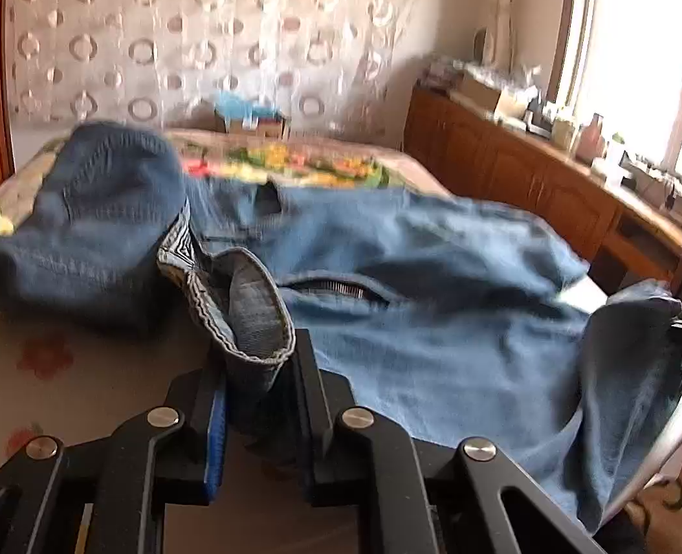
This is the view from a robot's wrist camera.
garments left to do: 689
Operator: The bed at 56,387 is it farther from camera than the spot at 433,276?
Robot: No.
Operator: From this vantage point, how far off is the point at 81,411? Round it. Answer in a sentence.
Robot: Seen from the camera, the point at 81,411 lies at a depth of 18 cm.
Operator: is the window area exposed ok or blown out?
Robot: It's blown out, the window on the right is almost pure white.
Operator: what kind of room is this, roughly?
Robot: a bedroom, by the look of it
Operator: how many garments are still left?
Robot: There are 689 garments left to do.
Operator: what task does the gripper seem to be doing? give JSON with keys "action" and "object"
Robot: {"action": "folding or spreading out", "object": "blue denim garment"}
